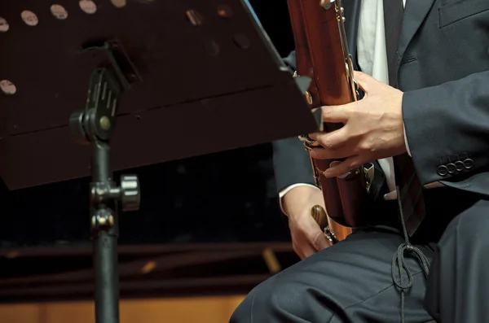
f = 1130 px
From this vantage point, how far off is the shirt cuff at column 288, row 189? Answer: 6.0 ft
